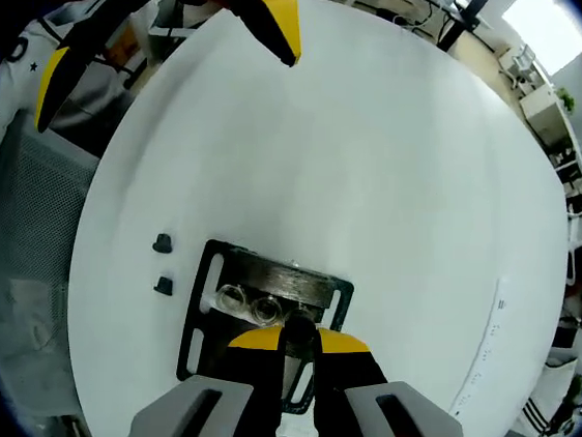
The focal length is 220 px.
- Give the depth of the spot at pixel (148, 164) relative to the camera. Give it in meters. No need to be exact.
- About 0.19 m
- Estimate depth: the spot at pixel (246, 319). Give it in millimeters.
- About 136 mm
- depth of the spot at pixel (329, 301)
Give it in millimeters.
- About 145 mm
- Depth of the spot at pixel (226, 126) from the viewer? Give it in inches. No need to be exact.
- About 8 in
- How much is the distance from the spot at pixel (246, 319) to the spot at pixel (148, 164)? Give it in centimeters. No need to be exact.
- About 19 cm
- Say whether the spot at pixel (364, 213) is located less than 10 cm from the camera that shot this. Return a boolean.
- False
